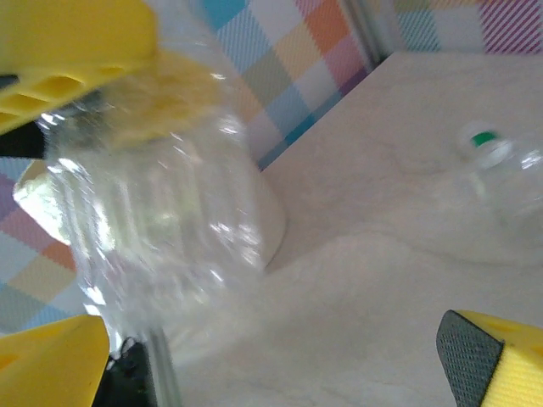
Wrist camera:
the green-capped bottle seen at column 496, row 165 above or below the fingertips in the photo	Above
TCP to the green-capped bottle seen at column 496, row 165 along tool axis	12 in
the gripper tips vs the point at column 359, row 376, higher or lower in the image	Higher
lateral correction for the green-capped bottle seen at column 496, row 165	Right
